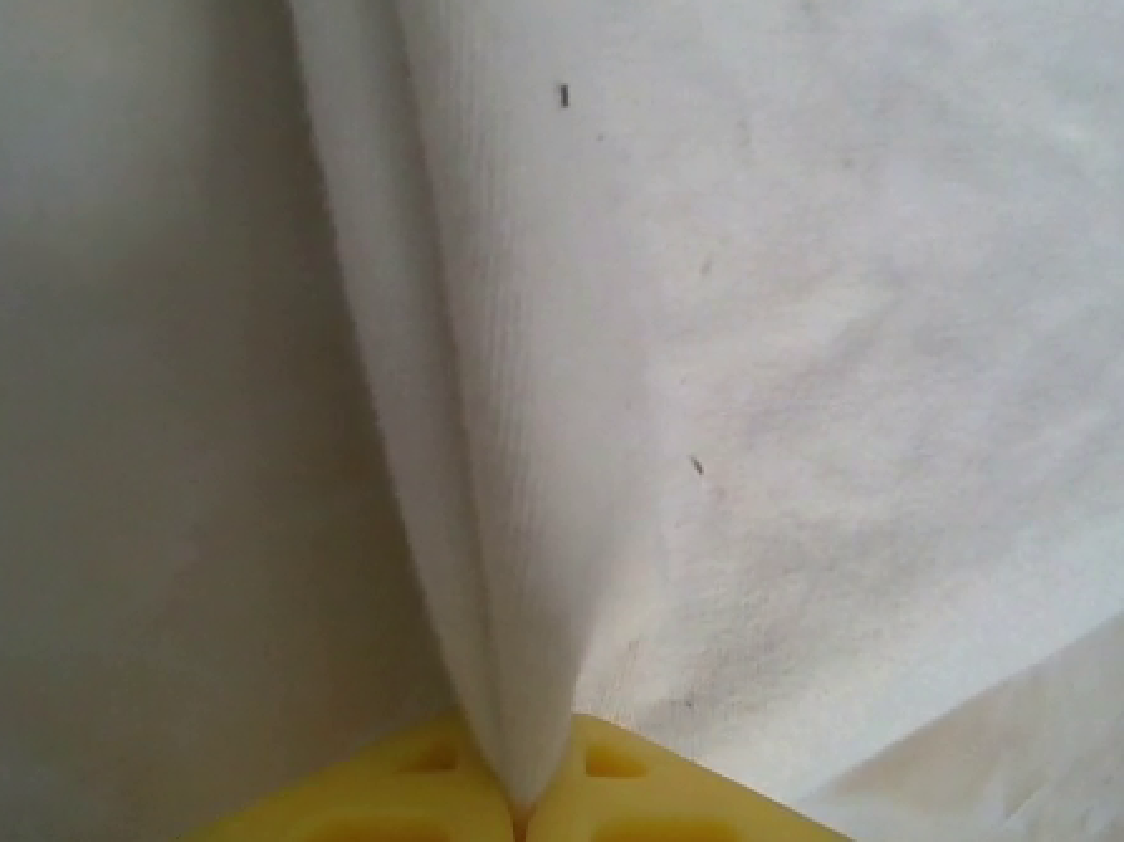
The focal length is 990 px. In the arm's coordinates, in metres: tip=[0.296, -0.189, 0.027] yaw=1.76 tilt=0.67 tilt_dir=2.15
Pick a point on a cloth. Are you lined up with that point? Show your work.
Cloth: at (554, 426)
Spot straight below the gripper: (440, 705)
Gap right in the image ≈ 0.010 m
Gap up in the image ≈ 0.031 m
Image right, in the arm's axes = (cos(yaw), sin(yaw)) = (cos(1.76), sin(1.76)) = (-0.188, 0.982)
Image up, in the arm's axes = (-sin(yaw), cos(yaw)) = (-0.982, -0.188)
Move = gap right × image right + gap up × image up = 0.010 × (-0.188, 0.982) + 0.031 × (-0.982, -0.188) = (-0.032, 0.004) m
New position = tip + move = (0.296, -0.189) + (-0.032, 0.004) = (0.264, -0.185) m
Distance to move = √((-0.032)² + 0.004²) = 0.032 m
Lined up (within 0.02 m)? 0.032 ≥ 0.02, so no
